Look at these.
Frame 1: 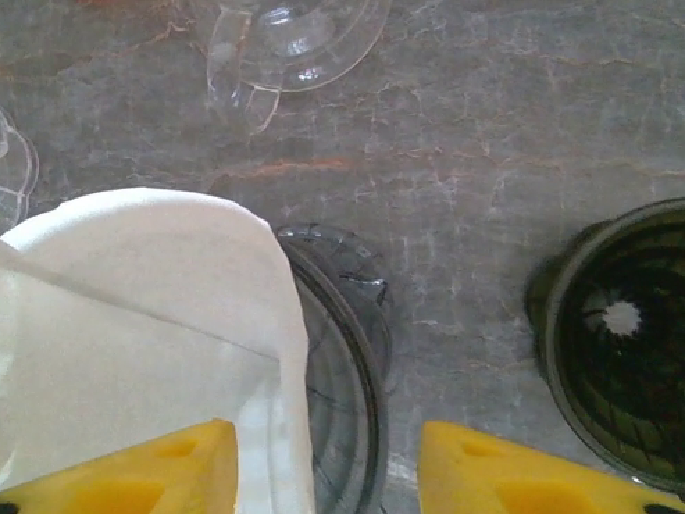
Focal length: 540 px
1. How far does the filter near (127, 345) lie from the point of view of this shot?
6.0 inches
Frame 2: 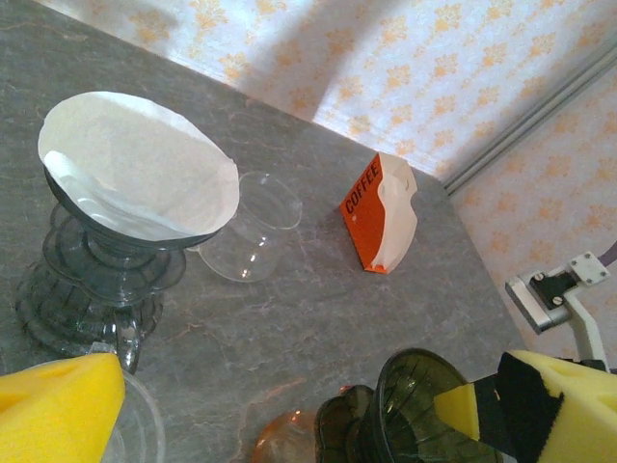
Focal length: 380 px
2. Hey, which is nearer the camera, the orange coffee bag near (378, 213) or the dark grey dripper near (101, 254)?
the dark grey dripper
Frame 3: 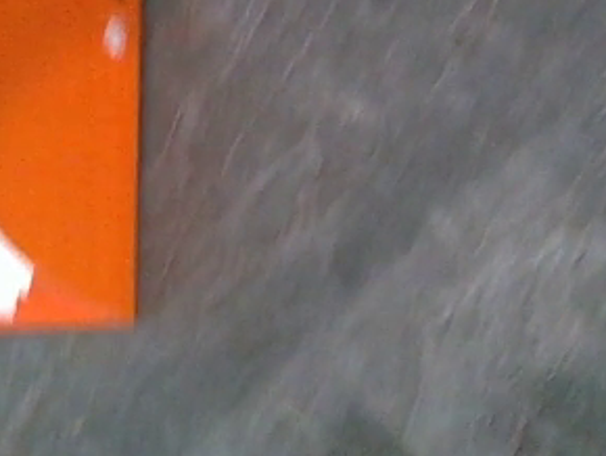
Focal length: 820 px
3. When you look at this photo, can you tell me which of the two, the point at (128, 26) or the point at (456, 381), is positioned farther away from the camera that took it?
the point at (128, 26)
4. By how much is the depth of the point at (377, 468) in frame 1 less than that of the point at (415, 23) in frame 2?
20.7 inches
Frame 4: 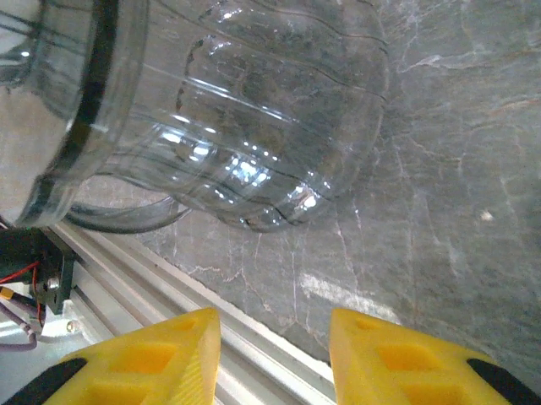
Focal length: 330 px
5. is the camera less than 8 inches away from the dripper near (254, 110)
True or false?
true
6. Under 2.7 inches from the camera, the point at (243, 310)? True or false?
false
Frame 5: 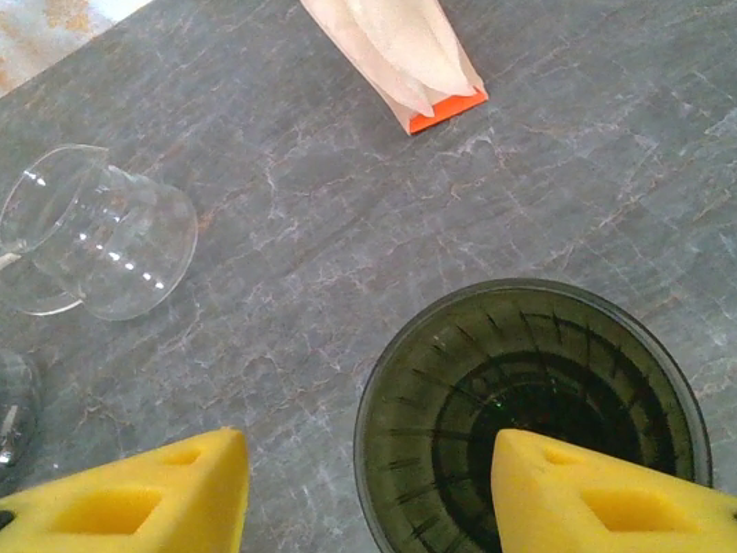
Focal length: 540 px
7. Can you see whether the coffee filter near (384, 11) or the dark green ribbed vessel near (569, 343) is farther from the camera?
the coffee filter
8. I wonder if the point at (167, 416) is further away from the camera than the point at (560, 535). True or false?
true
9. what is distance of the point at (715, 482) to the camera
8.1 inches
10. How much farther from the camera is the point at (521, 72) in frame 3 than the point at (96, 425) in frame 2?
5.4 inches
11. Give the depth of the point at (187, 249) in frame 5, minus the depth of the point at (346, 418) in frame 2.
4.4 inches
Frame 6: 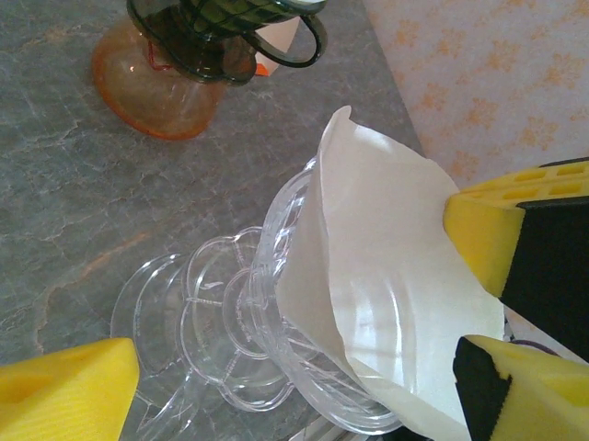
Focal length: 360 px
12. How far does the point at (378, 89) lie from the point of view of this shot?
24.2 inches
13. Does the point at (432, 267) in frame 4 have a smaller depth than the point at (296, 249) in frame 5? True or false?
true
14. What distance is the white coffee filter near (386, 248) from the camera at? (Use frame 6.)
5.6 inches
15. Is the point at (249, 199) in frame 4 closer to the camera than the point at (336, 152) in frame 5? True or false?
true
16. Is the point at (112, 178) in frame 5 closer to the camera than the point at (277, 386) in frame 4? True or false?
false
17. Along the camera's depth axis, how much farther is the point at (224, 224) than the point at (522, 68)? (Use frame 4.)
3.3 inches
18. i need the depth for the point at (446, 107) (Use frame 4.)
4.3 inches
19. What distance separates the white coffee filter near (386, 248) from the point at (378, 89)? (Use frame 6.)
21.3 inches
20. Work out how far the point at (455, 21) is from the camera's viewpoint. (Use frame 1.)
11.3 inches
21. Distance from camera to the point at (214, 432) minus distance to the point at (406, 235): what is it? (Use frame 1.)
-8.3 inches
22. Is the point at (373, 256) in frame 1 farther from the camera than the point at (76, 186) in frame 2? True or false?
true
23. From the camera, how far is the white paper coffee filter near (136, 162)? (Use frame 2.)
9.5 inches
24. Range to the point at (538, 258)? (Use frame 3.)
8.3 inches
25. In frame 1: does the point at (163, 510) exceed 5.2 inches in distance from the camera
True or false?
false
